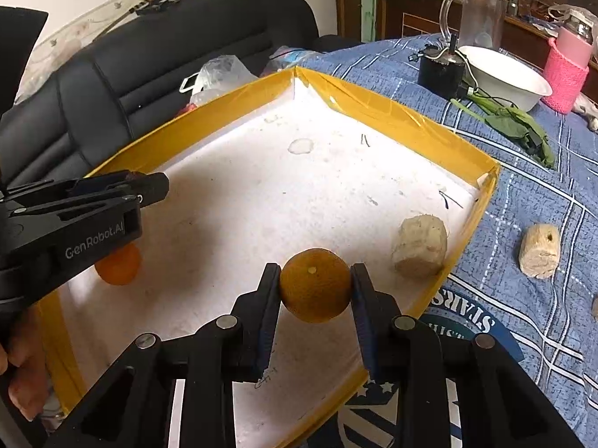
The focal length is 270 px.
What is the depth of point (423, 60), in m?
0.281
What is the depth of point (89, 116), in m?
0.616
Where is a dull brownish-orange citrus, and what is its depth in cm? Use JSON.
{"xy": [315, 280], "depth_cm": 9.8}
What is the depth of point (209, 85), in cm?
68.6
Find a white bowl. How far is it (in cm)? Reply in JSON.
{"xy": [516, 78], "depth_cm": 29.3}
